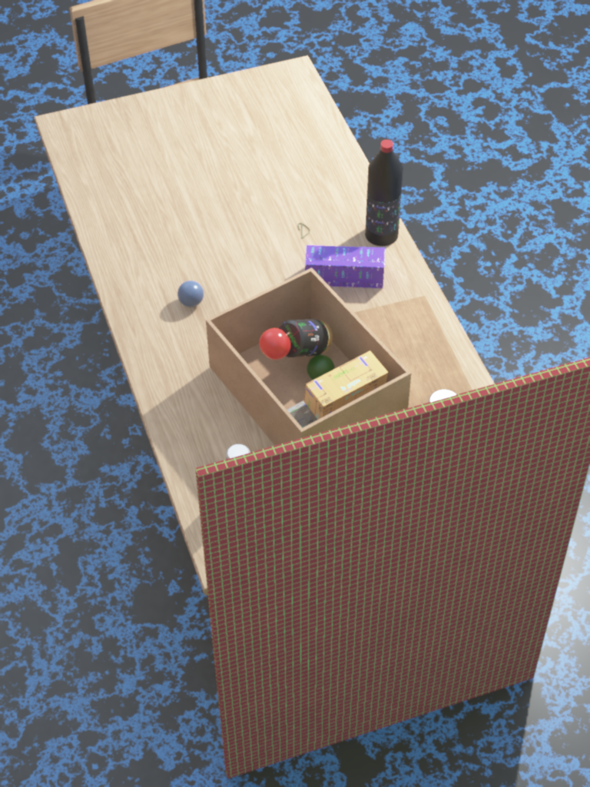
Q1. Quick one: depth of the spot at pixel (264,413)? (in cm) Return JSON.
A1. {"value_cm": 327}

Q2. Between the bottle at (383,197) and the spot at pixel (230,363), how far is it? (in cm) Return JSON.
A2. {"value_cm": 63}

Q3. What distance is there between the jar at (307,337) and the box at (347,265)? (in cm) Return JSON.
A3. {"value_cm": 32}

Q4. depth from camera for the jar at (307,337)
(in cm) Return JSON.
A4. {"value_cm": 333}

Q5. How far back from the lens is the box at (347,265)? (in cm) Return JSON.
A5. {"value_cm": 357}

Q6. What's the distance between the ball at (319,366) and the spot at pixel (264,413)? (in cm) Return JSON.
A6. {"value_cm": 20}

